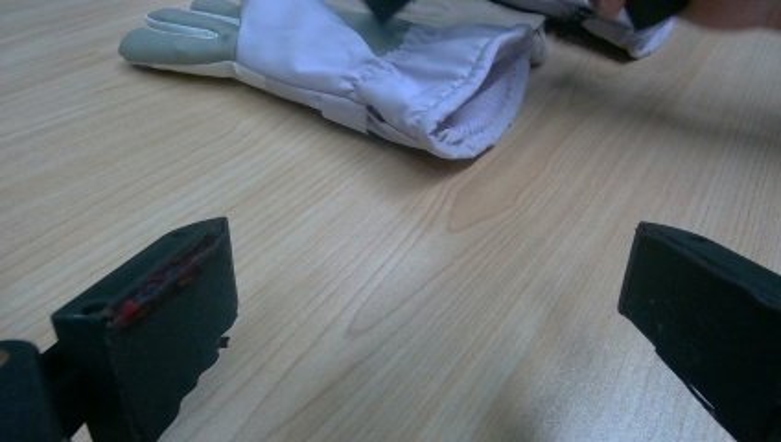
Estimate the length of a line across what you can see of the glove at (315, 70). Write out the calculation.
Real span: about 24.7 cm
Endpoints: (120, 46), (522, 96)
Span in pixels = sqrt((522 - 120)^2 + (96 - 46)^2) = 405 px
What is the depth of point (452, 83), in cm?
18.8
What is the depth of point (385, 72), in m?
0.190
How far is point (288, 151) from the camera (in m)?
0.199
